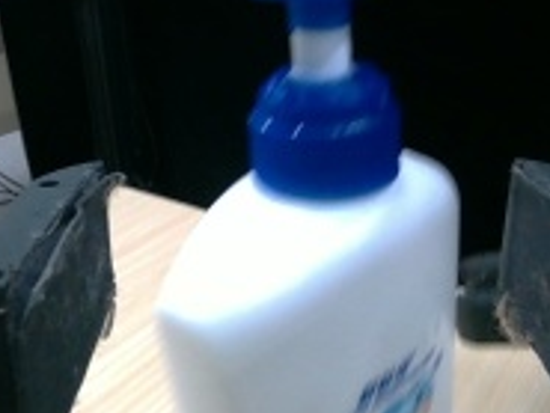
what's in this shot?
A white pump bottle with a blue collar stands on a light wood-look surface between two dark gripper jaws, with a dark background behind it.
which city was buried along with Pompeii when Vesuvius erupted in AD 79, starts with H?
Herculaneum
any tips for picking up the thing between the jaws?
Grip it by the sides of its body and avoid pressing down on the top.
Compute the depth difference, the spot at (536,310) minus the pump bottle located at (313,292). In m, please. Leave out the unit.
-0.043
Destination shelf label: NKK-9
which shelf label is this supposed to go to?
It should go to the shelf labelled NKK-9.
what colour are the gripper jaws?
Dark grey to black
